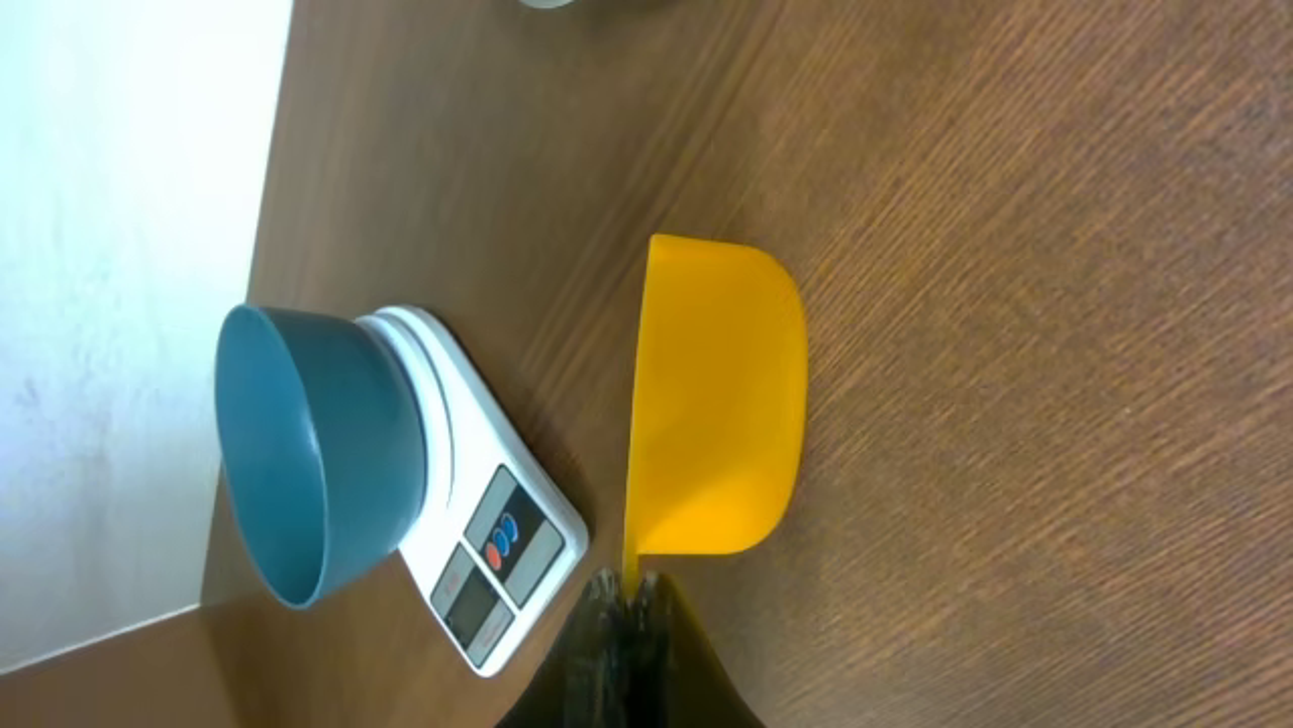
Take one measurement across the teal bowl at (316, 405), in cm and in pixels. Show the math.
Actual span: about 14.2 cm
Edges: (299, 312), (346, 583)
Span in the image = sqrt((346 - 299)^2 + (583 - 312)^2) = 275 px
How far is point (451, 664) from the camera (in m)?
0.454
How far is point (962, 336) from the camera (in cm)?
19.9
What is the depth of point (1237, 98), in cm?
15.1
